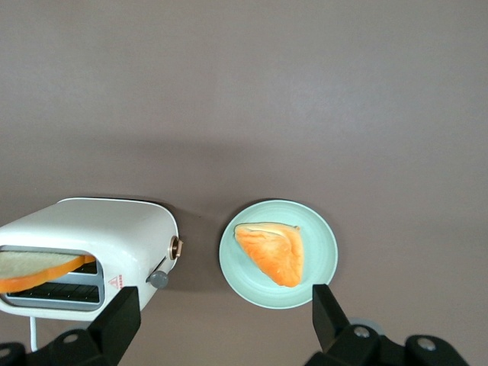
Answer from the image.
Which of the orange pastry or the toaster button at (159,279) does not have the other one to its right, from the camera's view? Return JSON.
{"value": "the orange pastry"}
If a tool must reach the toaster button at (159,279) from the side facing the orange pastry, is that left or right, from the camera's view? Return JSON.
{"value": "right"}
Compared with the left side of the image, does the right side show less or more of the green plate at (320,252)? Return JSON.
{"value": "more"}
